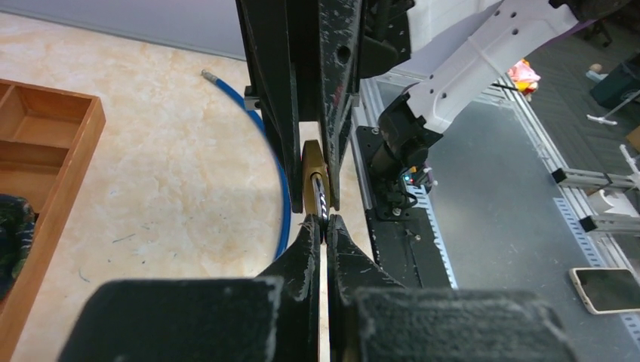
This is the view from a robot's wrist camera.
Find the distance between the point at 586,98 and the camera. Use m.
3.243

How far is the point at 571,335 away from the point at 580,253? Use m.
0.193

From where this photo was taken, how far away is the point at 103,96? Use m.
0.483

